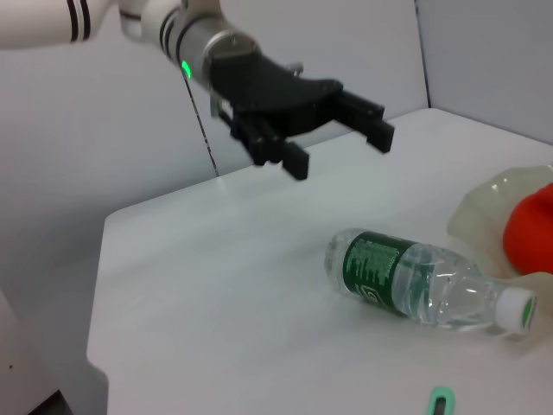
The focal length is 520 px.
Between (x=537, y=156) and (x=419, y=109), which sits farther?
(x=419, y=109)

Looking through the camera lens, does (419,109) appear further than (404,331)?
Yes

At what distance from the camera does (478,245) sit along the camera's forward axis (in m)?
0.443

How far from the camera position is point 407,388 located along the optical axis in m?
0.374

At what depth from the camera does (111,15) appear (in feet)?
2.493

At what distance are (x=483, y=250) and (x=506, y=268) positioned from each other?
0.033m

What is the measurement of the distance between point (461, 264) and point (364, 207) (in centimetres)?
25.4

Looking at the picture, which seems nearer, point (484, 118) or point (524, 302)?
point (524, 302)

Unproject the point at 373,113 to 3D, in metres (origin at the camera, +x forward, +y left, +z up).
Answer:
(0.379, -0.066, 0.069)

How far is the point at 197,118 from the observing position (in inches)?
33.70

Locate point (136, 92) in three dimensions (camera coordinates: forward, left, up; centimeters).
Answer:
(81.2, 22.6, 18.0)

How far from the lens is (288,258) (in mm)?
582

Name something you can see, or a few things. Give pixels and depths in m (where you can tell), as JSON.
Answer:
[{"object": "clear bottle", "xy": [414, 281]}, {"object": "orange", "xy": [532, 226], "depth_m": 0.431}]

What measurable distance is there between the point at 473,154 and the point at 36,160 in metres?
0.641

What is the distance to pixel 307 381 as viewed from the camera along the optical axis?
405mm

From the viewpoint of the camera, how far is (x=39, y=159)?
80.8cm

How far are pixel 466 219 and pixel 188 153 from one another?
1.736 ft

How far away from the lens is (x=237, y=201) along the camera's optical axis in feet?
2.529
